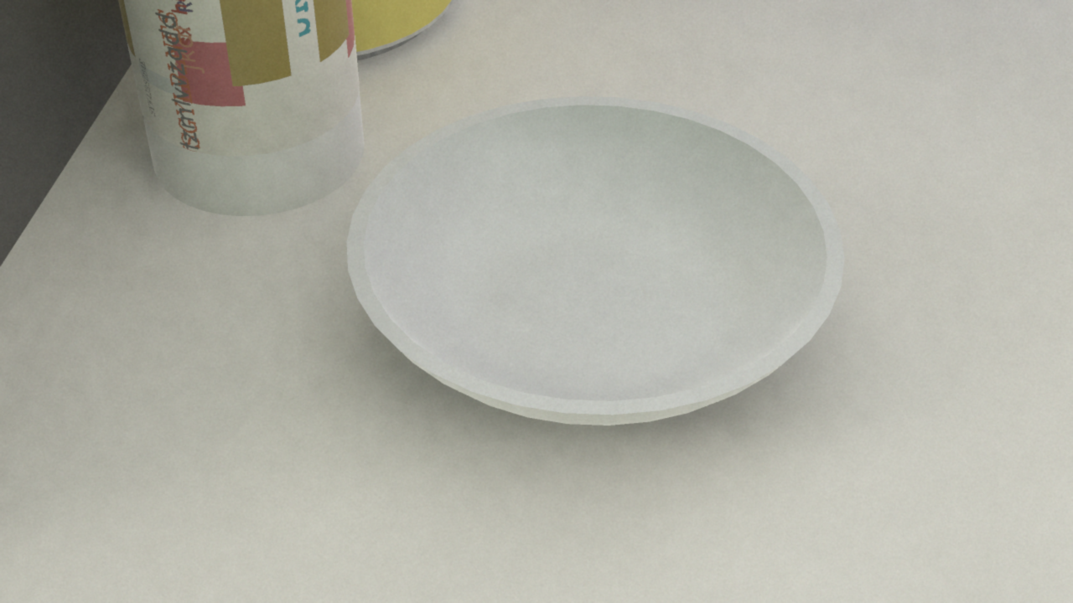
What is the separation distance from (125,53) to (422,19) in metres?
0.07

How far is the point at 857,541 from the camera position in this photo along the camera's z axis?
247mm

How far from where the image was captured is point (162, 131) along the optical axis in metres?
0.30

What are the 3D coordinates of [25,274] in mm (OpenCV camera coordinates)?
(-98, -5, 295)

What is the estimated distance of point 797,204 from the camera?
283 mm

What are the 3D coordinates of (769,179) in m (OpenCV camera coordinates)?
(0.044, -0.023, 0.290)

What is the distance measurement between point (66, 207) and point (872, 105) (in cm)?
17.3

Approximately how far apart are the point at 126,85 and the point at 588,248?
119 mm

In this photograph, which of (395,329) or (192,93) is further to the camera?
(192,93)

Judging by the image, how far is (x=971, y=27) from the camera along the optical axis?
362 mm

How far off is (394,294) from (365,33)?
0.09 meters

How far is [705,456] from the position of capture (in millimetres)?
260

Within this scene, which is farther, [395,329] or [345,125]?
[345,125]

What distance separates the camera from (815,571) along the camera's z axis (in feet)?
0.79

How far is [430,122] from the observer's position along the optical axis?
33.3 cm

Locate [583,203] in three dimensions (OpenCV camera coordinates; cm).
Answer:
(0.9, -1.9, 30.3)

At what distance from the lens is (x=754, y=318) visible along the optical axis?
0.905 ft

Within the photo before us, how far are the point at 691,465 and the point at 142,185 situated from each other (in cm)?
13.2

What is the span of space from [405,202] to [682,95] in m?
0.08

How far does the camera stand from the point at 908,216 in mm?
309
